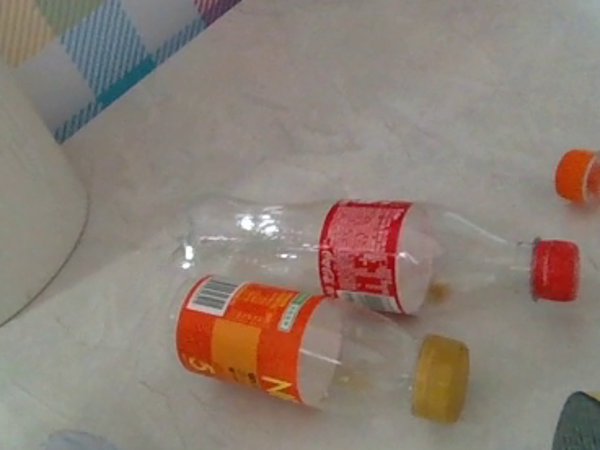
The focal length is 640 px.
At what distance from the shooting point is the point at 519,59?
1.659ft

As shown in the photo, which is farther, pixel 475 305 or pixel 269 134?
pixel 269 134

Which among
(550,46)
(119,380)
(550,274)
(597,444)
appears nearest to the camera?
(597,444)

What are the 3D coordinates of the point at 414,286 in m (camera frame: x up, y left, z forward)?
(-0.032, -0.061, 0.354)

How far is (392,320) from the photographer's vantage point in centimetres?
38.3

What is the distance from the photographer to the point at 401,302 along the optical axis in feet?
1.157

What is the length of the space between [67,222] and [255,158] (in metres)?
0.168

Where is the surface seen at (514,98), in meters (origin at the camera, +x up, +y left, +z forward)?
(0.092, -0.154, 0.478)

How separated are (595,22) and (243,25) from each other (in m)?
0.361

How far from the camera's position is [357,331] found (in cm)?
34.9

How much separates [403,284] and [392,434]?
76 mm

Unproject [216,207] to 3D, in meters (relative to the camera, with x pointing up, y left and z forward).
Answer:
(0.013, 0.063, 0.473)

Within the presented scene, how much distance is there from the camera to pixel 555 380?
13.07 inches

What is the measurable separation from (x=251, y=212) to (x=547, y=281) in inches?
8.21

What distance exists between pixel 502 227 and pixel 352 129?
158mm

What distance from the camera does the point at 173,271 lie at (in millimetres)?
475

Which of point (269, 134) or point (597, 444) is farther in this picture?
point (269, 134)

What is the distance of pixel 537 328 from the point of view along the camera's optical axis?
353 millimetres

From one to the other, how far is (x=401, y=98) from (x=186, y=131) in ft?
0.672

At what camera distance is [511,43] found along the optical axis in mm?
524

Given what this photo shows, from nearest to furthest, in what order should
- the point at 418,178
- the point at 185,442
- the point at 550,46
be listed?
the point at 185,442 < the point at 418,178 < the point at 550,46

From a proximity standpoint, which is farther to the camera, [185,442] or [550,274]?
[185,442]

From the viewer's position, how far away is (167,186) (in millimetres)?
550
